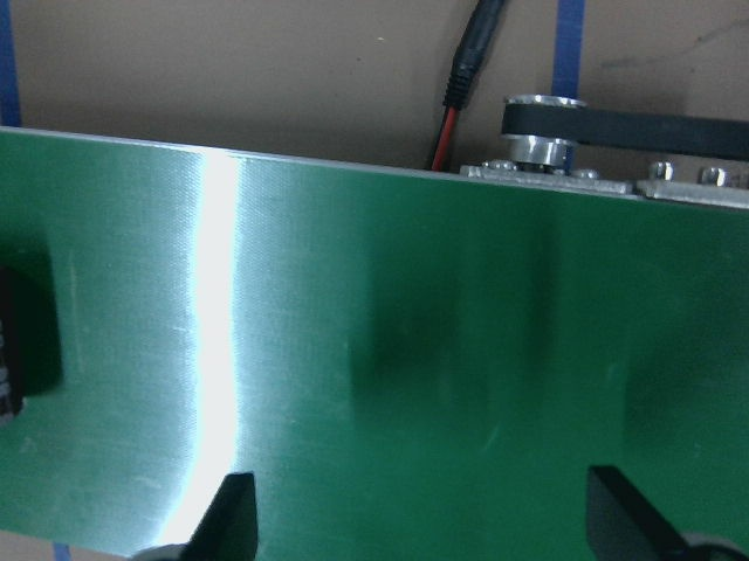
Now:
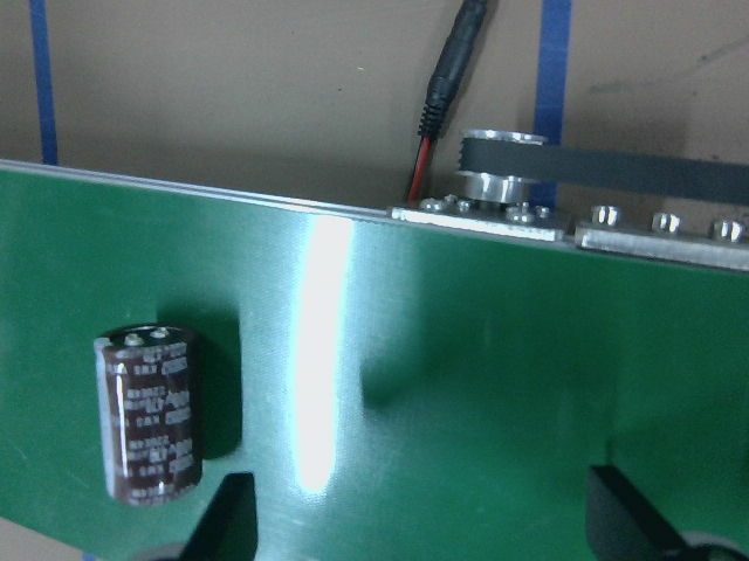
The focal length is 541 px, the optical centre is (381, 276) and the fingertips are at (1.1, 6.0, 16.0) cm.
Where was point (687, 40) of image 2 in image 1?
[685, 23]
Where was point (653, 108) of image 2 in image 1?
[657, 82]
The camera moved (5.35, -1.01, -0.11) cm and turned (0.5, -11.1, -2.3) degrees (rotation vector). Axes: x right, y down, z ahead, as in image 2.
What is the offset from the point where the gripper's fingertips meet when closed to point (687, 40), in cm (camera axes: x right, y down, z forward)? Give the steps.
In image 1: (685, 23)
Lens distortion: small
Without the rotation = (685, 23) rotated by (-0.5, 11.1, 2.3) degrees = (852, 8)
Disparity in x = 852 - 687 = 165 px
Pixels from centre = 852 - 381 = 471 px
Depth = (focal length * move right - pixels from centre * move ahead) / disparity = (541 * 5.35 - 471 * (-0.11)) / 165 = (2894.35 - (-51.81)) / 165 = 2946.16 / 165 = 17.9 cm
Right of the camera = (x - centre x) * depth / focal length = (687 - 381) * 17.9 / 541 = 10.1 cm
Down from the camera = (y - centre y) * depth / focal length = (40 - 276) * 17.9 / 541 = -7.8 cm
Offset = (right, down, depth) - fingertips = (10.1, -7.8, 17.9) - (1.1, 6.0, 16.0) = (9.0, -13.8, 1.9) cm
Is that point where the fingertips would close? no
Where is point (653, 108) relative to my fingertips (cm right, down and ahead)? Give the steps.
In image 1: (657, 82)
Lens distortion: small
Without the rotation = (657, 82) rotated by (-0.5, 11.1, 2.3) degrees = (813, 77)
Disparity in x = 813 - 653 = 160 px
Pixels from centre = 813 - 381 = 432 px
Depth = (focal length * move right - pixels from centre * move ahead) / disparity = (541 * 5.35 - 432 * (-0.11)) / 160 = (2894.35 - (-47.52)) / 160 = 2941.87 / 160 = 18.4 cm
Right of the camera = (x - centre x) * depth / focal length = (653 - 381) * 18.4 / 541 = 9.3 cm
Down from the camera = (y - centre y) * depth / focal length = (108 - 276) * 18.4 / 541 = -5.7 cm
Offset = (right, down, depth) - fingertips = (9.3, -5.7, 18.4) - (1.1, 6.0, 16.0) = (8.2, -11.7, 2.4) cm
Is that point where the fingertips would close? no
